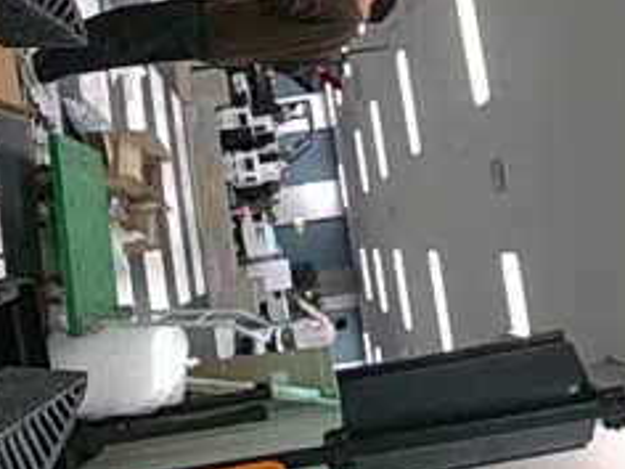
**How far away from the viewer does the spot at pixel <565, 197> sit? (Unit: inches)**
133.9 in from the camera.

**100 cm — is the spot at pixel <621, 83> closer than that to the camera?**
nope

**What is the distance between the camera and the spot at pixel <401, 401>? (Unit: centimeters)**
I'd say 170.9 cm.

